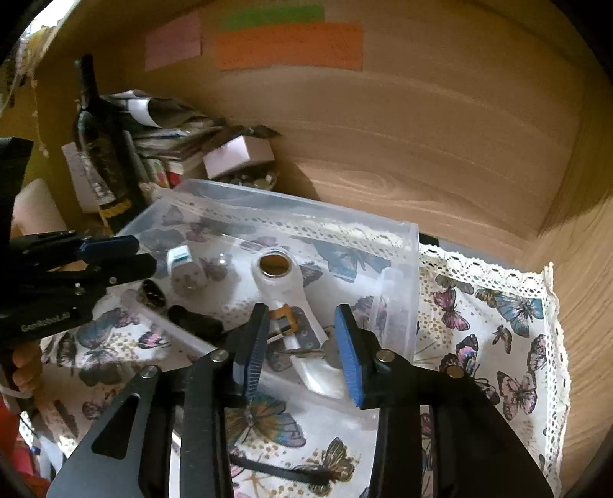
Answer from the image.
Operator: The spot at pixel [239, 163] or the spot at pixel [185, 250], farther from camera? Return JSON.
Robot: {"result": "spot at pixel [239, 163]"}
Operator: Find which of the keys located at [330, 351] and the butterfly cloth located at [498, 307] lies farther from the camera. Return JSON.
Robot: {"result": "butterfly cloth"}
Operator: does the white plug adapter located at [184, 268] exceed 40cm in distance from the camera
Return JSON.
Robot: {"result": false}
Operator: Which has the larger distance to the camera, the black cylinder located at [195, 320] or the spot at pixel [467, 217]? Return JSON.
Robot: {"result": "spot at pixel [467, 217]"}
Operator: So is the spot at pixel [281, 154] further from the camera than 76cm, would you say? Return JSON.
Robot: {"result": false}
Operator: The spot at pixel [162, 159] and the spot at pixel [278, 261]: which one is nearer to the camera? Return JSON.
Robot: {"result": "spot at pixel [278, 261]"}
